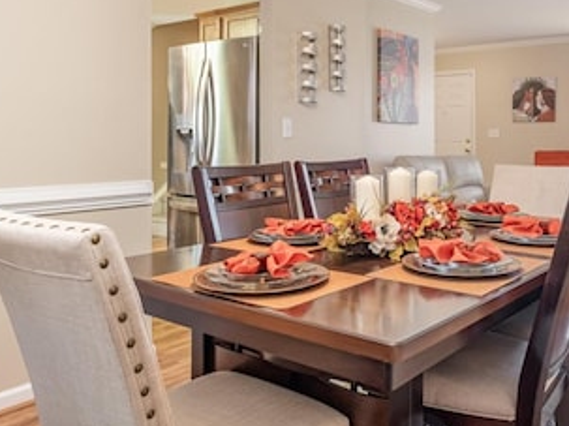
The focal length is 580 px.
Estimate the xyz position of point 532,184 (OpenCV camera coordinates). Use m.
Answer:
(1.20, -0.13, 2.64)

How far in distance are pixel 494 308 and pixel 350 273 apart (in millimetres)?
419

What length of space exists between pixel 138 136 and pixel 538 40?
6010mm

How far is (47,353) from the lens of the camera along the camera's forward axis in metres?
1.19

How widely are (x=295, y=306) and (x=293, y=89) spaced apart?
2708mm

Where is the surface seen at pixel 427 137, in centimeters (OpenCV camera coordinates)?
(146, -76, 572)

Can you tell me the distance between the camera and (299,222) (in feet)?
6.62

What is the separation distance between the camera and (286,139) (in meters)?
3.80

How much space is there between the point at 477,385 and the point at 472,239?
1.81ft

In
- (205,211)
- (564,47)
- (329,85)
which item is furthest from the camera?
(564,47)

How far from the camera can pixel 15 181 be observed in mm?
2659

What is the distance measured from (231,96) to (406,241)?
8.60ft

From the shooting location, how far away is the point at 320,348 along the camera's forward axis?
122 centimetres

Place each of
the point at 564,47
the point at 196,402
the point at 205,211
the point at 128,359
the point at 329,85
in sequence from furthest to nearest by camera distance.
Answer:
the point at 564,47
the point at 329,85
the point at 205,211
the point at 196,402
the point at 128,359

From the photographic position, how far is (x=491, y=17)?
5.94 metres

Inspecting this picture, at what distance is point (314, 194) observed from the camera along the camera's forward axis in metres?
2.52

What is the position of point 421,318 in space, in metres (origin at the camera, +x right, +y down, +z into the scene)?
(0.28, 0.21, 1.18)

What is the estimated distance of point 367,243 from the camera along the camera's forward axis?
169 centimetres

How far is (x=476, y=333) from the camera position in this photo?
1267 mm

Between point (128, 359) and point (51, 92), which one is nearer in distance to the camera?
point (128, 359)

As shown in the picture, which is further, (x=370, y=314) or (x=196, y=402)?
(x=196, y=402)

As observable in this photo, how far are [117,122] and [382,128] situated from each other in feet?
9.06

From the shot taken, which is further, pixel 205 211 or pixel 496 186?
pixel 496 186
